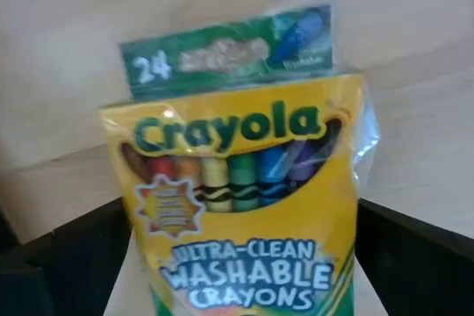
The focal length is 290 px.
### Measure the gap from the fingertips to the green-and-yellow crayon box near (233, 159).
Around 37 mm

